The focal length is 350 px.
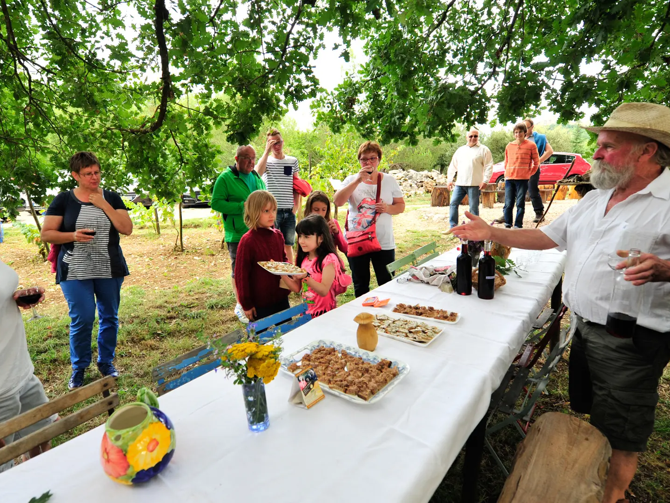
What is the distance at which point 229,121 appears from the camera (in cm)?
312

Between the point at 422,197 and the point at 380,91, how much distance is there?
45.6 feet

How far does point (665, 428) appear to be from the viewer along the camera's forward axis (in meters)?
2.84

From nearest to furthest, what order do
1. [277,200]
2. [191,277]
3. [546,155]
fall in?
[277,200] → [191,277] → [546,155]

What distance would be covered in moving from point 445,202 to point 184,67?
40.6 ft

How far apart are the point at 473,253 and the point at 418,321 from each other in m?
1.13

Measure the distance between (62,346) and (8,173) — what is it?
197 cm

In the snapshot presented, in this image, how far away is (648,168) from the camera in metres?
1.98

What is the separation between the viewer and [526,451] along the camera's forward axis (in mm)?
1607

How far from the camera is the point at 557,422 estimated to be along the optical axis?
173 cm

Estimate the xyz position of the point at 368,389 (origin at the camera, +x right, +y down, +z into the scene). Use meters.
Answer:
(0.13, 0.56, 1.45)

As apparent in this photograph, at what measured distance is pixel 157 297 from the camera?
5.25 metres

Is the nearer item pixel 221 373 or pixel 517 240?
pixel 221 373

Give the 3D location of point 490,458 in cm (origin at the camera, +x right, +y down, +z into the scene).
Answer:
(101, 137, 248)

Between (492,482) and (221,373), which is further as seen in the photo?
(492,482)

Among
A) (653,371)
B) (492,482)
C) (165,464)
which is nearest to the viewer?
(165,464)

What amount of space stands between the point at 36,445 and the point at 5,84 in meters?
3.50

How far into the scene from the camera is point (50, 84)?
3.80m

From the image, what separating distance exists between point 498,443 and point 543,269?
158 centimetres

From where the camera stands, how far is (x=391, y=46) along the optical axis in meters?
3.34

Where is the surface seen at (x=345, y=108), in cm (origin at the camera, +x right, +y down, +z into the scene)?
(9, -162, 401)

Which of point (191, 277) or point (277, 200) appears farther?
point (191, 277)

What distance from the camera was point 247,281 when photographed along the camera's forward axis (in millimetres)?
2743
